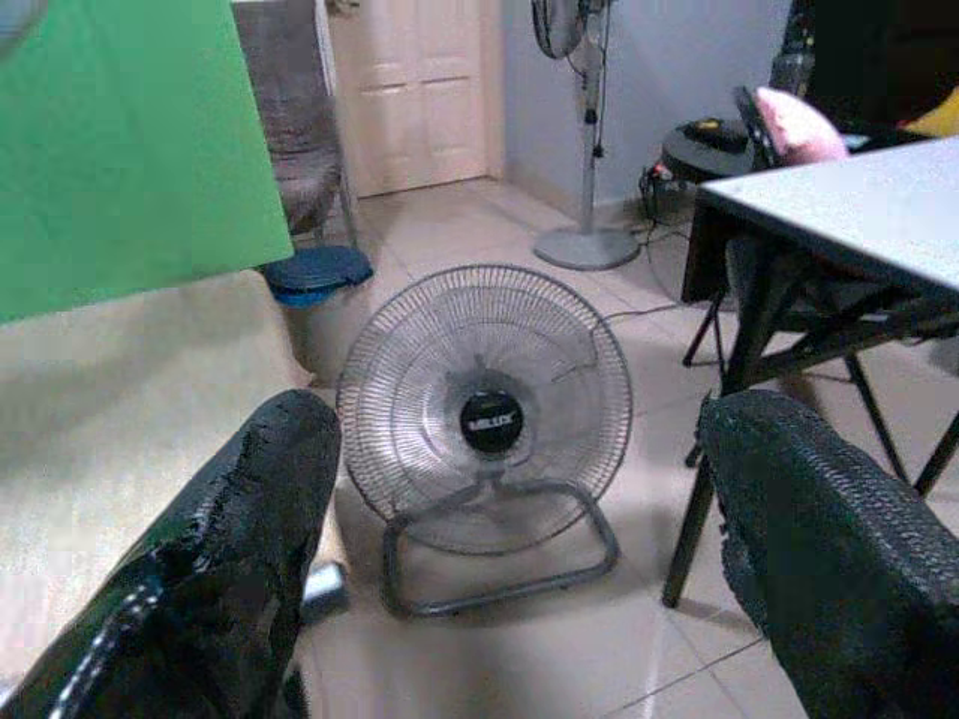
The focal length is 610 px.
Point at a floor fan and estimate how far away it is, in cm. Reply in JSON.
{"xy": [483, 405], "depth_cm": 84.1}
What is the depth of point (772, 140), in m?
0.92
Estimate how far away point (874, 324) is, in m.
0.79
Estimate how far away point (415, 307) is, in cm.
90.0
